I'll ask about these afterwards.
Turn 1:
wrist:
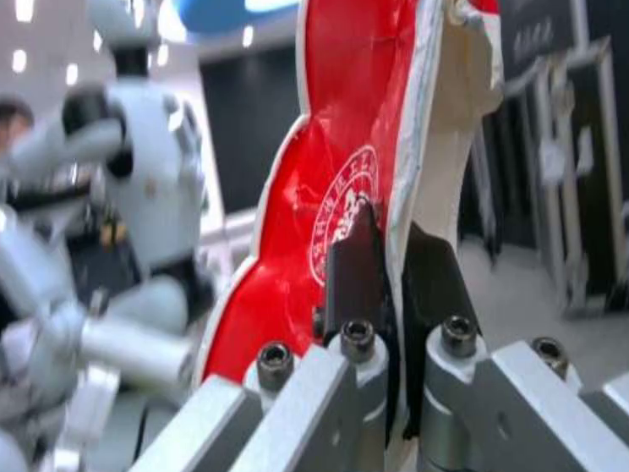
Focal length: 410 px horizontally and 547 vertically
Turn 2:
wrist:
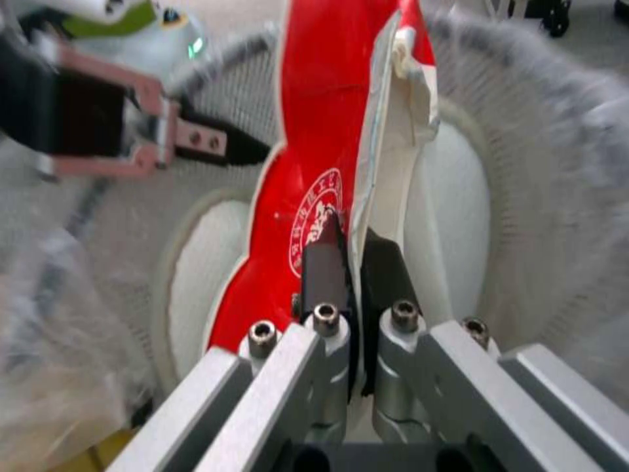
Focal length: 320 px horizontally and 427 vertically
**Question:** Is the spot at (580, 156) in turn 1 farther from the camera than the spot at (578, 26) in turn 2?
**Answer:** Yes

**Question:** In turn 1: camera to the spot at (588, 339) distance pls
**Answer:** 1.20 m

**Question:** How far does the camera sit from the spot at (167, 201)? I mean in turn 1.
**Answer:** 1.04 m

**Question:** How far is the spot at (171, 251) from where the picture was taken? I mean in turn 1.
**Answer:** 1.06 m

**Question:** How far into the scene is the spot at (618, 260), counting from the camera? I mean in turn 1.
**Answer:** 1.31 m

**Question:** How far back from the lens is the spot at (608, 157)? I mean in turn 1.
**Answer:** 1.28 m

